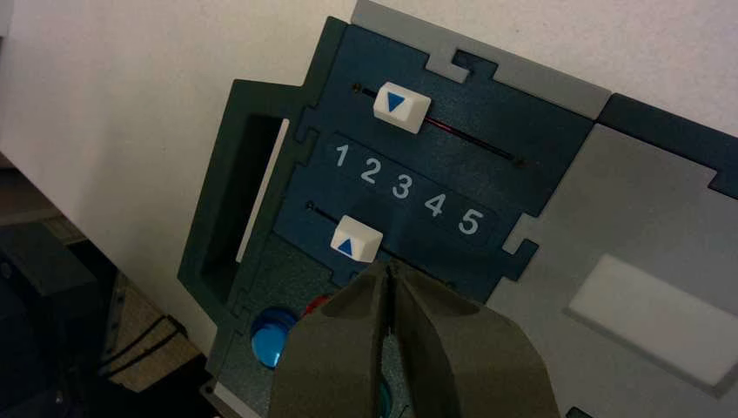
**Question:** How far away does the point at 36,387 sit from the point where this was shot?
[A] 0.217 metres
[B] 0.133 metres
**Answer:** [A] 0.217 metres

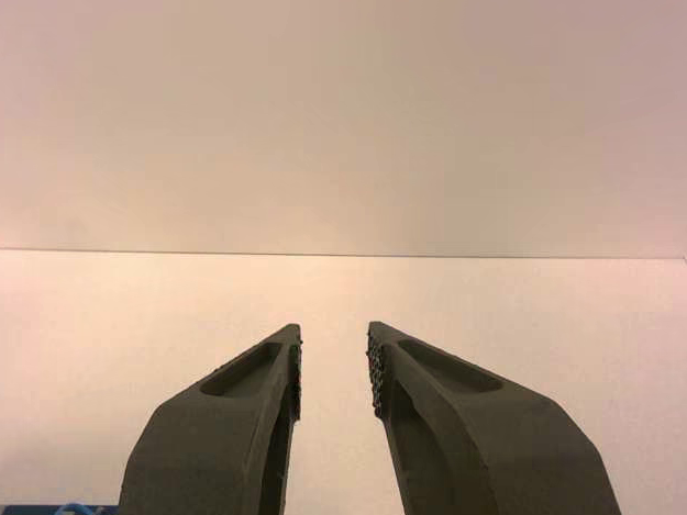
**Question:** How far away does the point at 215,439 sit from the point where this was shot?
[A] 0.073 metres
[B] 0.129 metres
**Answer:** [A] 0.073 metres

